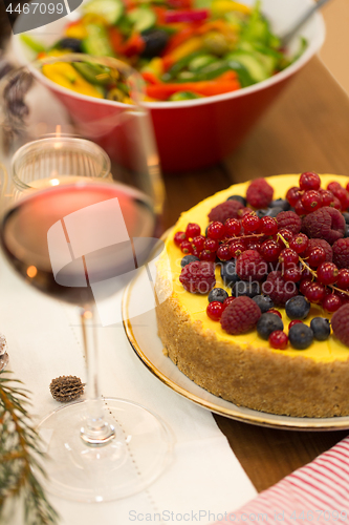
The estimated distance from the pine cone at (66, 389) to the cucumber slice at (251, 65) is 30.5 cm.
Relative to the camera, the glass stem at (93, 395) sits at a depth of 48.8 cm.
The raspberry on cake at (324, 225) lies at roughly 53.1 cm from the camera.
As the crow flies, the raspberry on cake at (324, 225) to the point at (217, 235) is 6.9 cm.
